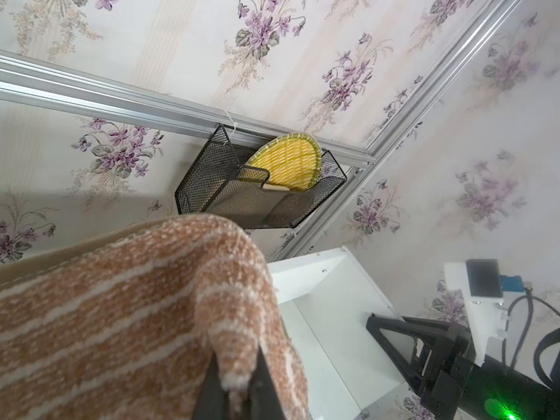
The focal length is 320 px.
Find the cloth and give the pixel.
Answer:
(93,340)

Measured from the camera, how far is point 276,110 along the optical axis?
1.739 feet

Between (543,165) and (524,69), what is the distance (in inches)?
6.58

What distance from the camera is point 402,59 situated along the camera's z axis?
0.612 m

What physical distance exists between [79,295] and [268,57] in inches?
16.46

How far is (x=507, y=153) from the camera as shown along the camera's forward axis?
658 millimetres

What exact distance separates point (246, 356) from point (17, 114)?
0.381 m

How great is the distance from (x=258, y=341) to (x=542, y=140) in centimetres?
72.9

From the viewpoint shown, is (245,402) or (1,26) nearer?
(245,402)

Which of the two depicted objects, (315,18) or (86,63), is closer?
(86,63)

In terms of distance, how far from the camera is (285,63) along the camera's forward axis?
1.540 ft

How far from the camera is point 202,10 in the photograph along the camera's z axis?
1.134 ft

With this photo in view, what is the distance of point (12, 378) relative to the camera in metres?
0.093

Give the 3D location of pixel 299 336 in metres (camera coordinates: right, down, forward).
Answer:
(0.021, 0.153, 0.449)

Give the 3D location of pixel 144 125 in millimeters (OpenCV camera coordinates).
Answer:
(-159, -93, 353)

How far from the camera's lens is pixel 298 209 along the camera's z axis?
1.970ft

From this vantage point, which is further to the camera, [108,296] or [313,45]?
[313,45]

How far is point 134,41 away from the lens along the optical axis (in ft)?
1.070
